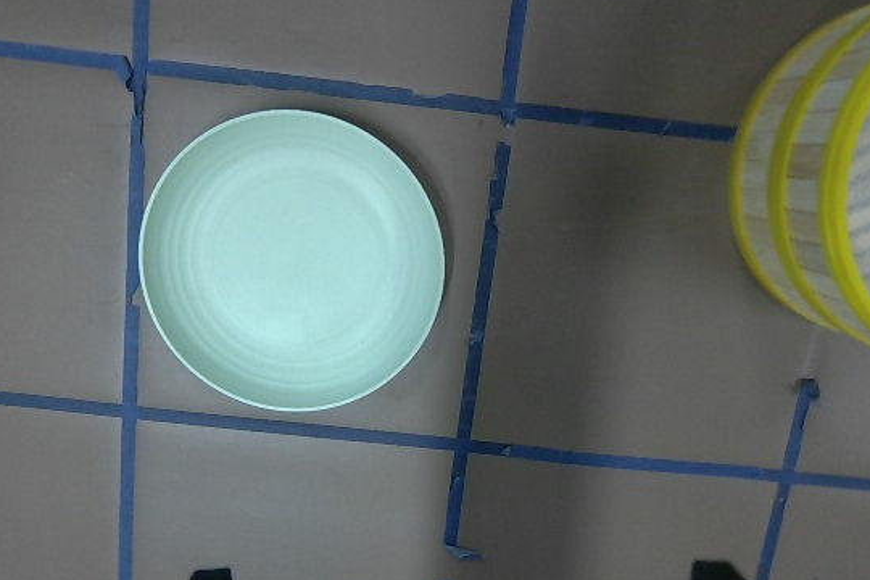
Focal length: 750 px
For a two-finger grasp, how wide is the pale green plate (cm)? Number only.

19.9

